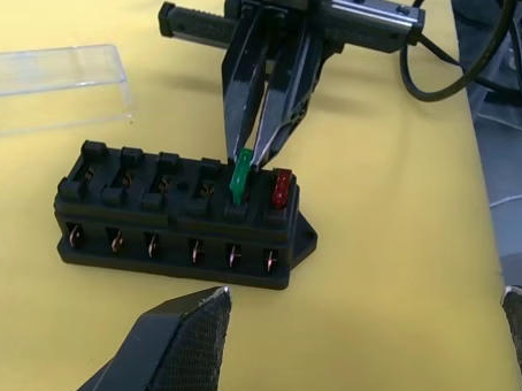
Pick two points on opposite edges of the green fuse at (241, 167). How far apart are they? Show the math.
Physical span ≈ 2.2 cm
Edge pixels: (233, 203), (247, 147)
Span in the image = sqrt((247 - 233)^2 + (203 - 147)^2) = 58 px
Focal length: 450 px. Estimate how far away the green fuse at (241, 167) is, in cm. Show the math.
Depth = focal length * physical span / span in the image = 450 * 2.2 / 58 = 17.1 cm
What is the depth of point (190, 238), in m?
0.175
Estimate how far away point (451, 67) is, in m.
0.319
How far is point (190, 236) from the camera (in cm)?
17.1
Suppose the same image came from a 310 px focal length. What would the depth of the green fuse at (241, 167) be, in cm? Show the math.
Depth = focal length * physical span / span in the image = 310 * 2.2 / 58 = 11.8 cm
